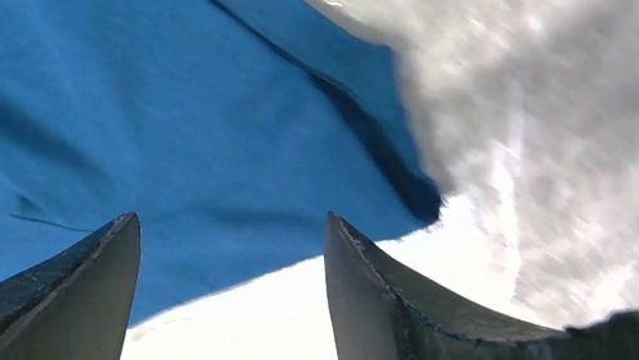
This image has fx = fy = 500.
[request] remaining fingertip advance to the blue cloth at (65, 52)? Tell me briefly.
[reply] 12.3 cm ahead.
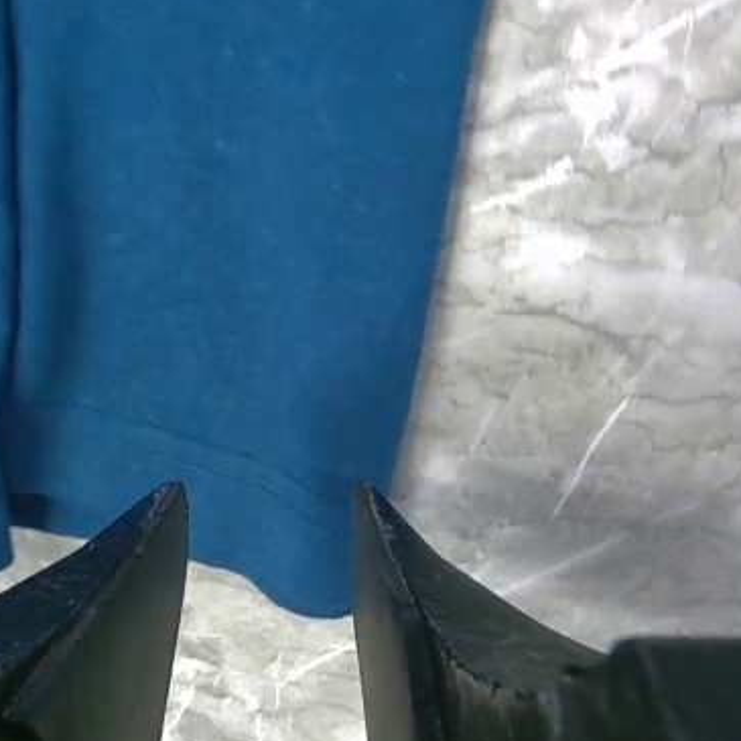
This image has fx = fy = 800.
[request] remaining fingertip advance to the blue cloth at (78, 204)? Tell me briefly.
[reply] 7.7 cm ahead.
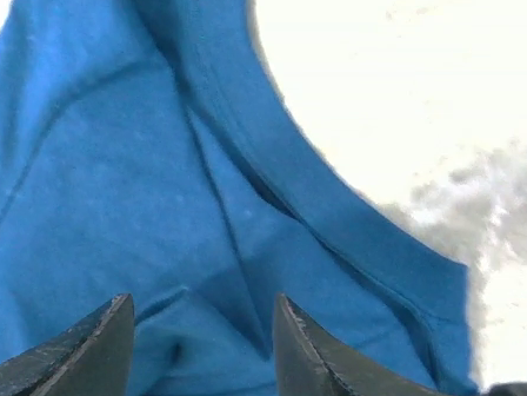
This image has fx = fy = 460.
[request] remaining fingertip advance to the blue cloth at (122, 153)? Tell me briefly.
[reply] 8.9 cm ahead.
